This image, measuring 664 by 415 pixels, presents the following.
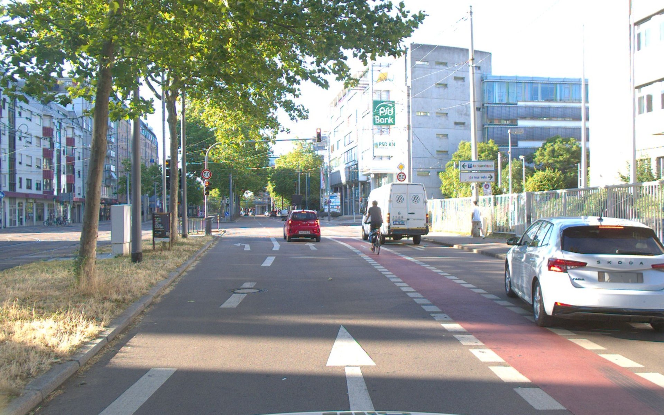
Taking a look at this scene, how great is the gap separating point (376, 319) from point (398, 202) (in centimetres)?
1662

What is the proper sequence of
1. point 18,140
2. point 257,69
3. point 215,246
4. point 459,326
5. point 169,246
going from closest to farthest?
point 459,326 → point 257,69 → point 169,246 → point 215,246 → point 18,140

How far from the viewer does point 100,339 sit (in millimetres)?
6170

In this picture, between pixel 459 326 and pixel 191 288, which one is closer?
pixel 459 326

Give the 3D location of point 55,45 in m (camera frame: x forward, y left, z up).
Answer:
(7.95, 4.01, 2.16)

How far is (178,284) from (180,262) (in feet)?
10.5

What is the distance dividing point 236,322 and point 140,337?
4.20 ft

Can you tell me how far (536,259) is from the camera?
25.5 feet

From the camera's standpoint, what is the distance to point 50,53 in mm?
7774

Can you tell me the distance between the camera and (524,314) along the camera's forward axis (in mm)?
8201

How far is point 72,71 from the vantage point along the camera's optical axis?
9.55 meters

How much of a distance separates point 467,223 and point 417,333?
1025 inches

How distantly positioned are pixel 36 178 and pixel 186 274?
69866 millimetres

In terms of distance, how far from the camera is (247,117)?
24.4 m

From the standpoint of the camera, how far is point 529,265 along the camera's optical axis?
8.24m

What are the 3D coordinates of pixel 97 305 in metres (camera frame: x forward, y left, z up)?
(7.69, 3.31, -1.33)

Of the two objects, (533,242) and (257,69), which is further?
(257,69)

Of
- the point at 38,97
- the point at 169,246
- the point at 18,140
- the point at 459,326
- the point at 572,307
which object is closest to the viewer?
the point at 572,307

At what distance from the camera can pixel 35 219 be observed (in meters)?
72.3

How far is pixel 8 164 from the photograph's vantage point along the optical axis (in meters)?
64.0

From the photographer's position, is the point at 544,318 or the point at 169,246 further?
the point at 169,246

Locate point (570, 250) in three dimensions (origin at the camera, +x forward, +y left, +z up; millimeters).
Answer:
(6947, -2898, -547)

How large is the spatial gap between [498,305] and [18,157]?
7118 centimetres
